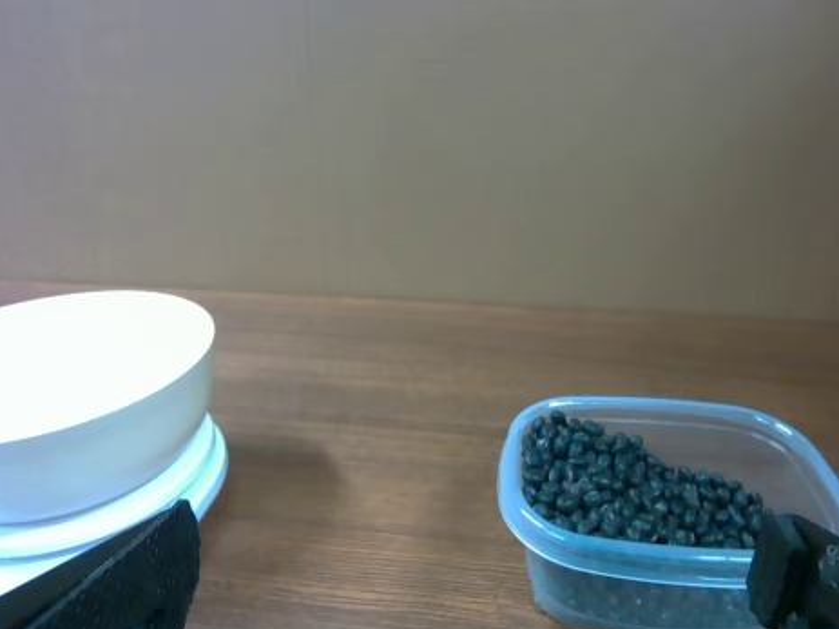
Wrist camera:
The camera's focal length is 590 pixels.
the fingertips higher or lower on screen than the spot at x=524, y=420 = Lower.
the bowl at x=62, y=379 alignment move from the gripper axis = 272 millimeters left, 115 millimeters down.
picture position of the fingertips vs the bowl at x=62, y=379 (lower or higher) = Lower.
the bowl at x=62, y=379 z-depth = 372 millimeters.
